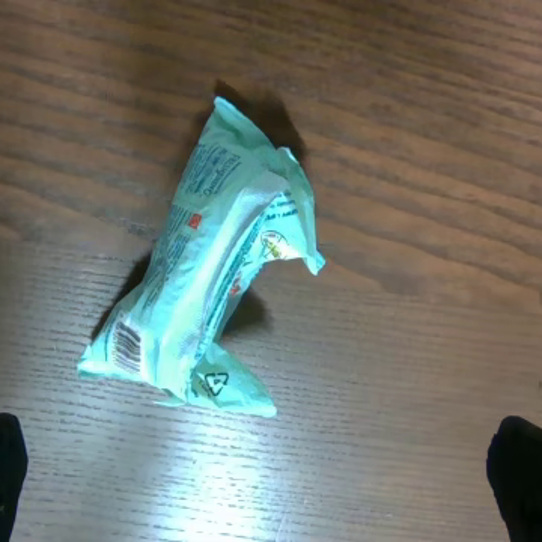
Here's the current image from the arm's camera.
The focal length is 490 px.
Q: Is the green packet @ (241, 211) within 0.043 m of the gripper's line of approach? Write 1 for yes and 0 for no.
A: 1
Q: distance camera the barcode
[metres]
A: 0.182 m
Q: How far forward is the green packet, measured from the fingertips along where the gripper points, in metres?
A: 0.089 m
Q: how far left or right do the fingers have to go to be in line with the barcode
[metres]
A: left by 0.047 m
